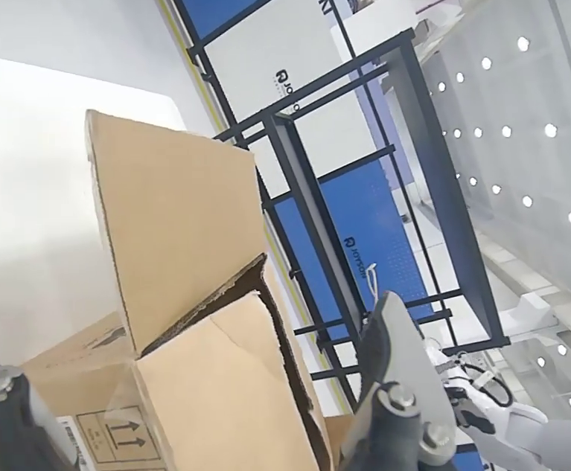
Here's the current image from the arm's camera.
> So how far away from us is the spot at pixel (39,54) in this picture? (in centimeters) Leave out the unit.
133.1
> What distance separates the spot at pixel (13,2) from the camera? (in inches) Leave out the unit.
50.8
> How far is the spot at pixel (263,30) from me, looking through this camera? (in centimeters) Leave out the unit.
282.6
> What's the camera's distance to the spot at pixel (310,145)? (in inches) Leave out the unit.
121.2
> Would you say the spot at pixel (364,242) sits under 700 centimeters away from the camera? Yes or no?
Yes.
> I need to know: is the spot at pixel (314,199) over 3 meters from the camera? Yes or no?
No.
